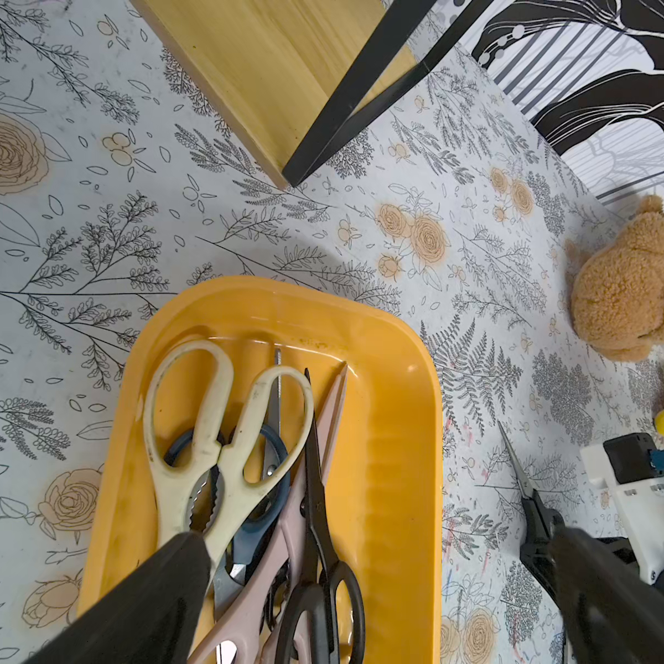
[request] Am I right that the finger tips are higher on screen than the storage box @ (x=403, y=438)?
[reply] No
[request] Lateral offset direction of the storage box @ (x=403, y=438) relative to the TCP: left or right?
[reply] Right
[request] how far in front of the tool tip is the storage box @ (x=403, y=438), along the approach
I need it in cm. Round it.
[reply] 12 centimeters
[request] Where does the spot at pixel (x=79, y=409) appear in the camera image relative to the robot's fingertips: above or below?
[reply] Above
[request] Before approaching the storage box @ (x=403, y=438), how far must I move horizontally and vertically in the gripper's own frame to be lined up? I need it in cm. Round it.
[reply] 2 centimeters to the right, 8 centimeters down
